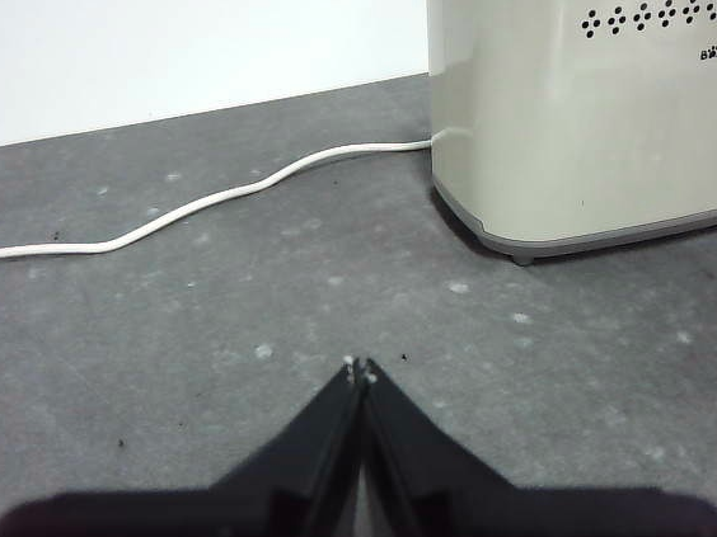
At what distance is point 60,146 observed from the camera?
665mm

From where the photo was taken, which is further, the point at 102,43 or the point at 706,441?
the point at 102,43

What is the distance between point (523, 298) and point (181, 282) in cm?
22.8

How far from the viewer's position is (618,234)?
35.6 cm

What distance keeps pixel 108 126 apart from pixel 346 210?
0.405m

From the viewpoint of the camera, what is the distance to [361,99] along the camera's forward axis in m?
0.706

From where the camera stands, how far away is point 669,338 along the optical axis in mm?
304

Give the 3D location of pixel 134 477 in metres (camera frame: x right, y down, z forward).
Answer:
(-0.102, 0.096, 0.266)

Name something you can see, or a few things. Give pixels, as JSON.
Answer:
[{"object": "white power cord", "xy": [187, 211]}]

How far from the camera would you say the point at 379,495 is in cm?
10.2

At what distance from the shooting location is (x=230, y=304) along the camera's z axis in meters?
0.372

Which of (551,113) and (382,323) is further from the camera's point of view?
(382,323)

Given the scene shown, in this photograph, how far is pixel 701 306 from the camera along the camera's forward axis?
32.3cm

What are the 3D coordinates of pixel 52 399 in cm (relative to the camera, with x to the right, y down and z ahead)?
(-16.5, 7.1, 31.5)

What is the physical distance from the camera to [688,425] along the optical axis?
0.257 metres

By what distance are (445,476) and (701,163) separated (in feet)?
1.084

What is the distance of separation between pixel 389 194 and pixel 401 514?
1.345 ft

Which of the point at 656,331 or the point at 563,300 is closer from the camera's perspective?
the point at 656,331
